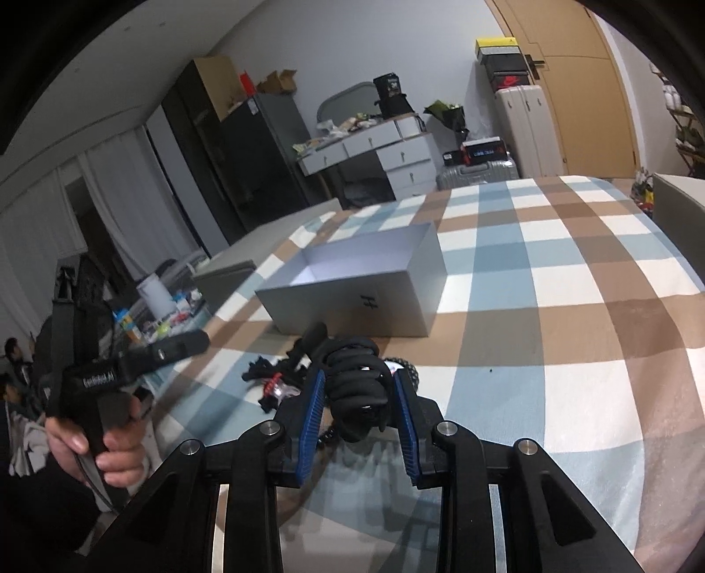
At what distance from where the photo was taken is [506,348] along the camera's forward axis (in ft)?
0.571

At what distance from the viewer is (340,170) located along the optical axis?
2.206m

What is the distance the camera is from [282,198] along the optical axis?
6.799 ft

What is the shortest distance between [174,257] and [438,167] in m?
3.097

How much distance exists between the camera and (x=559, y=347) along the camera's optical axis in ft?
0.494

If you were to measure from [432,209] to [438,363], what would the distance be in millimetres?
389

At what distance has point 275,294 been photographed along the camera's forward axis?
0.272 meters

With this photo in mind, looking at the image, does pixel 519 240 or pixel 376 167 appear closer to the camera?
pixel 519 240

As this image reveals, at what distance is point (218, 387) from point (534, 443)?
0.307 meters

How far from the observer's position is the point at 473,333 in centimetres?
20.1

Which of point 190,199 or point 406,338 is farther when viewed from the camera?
point 190,199

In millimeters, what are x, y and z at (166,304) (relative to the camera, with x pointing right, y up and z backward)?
(-910, 7, -1049)

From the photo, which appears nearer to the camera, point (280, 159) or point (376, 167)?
point (280, 159)

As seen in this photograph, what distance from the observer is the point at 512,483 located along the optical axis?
0.180 feet

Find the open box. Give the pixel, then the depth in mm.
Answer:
[353, 282], 215 mm

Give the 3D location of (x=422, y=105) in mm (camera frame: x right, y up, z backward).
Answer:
(478, 1514, -1609)

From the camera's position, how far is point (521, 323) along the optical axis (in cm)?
18.6

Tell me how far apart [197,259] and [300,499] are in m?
1.899

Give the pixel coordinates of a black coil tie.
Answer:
[358, 379]
